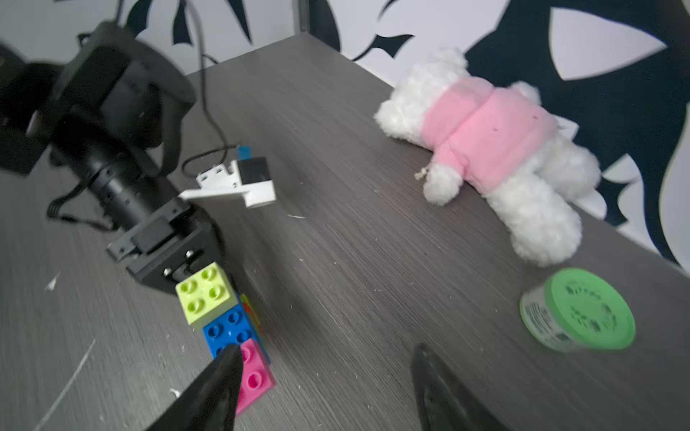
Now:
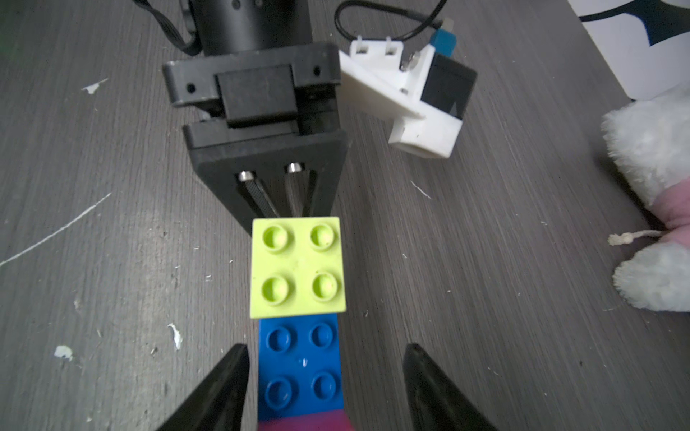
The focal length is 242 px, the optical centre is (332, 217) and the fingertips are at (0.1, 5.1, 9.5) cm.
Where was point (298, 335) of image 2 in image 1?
[222, 324]
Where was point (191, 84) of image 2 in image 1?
[121, 249]
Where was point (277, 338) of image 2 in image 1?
[213, 331]
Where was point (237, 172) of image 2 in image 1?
[162, 272]
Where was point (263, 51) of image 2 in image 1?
[150, 215]
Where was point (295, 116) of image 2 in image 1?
[176, 233]
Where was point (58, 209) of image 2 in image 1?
[62, 372]
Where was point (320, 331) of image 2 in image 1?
[233, 316]
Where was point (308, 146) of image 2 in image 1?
[189, 241]
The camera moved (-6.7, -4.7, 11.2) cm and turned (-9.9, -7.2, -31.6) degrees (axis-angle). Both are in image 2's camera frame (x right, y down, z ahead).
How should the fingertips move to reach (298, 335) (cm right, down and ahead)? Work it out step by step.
Match in image 1: (222, 324)
Lens distortion: small
Corrected for the turn = (222, 324) rotated by (9.9, 7.2, 31.6) degrees = (234, 217)
Shift in y = 217 − 335 = -118 px
Pixels from centre = 217 − 217 = 0 px
Depth = (focal length × move down − pixels from centre × move ahead) ÷ shift = (242 × (-4.7) − 0 × 11.2) ÷ (-118) = (-1137.4 − 0) ÷ (-118) = -1137.4 ÷ (-118) = 9.6 cm
Right of the camera ≈ -1.4 cm
Down from the camera ≈ 4.4 cm
From the fingertips = (right, down, depth) − fingertips = (-1.4, 4.4, 9.6) − (0.1, 5.1, 9.5) = (-1.5, -0.7, 0.1) cm
Between the fingers? yes
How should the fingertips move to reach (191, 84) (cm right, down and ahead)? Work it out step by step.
Match in image 1: (121, 249)
Lens distortion: small, but non-square pixels can throw off triangulation
Depth by eye ≈ 8.9 cm
Right of the camera ≈ -5.2 cm
Down from the camera ≈ -4.5 cm
From the fingertips = (right, down, depth) − fingertips = (-5.2, -4.5, 8.9) − (0.1, 5.1, 9.5) = (-5.3, -9.6, -0.6) cm
Between the fingers? no
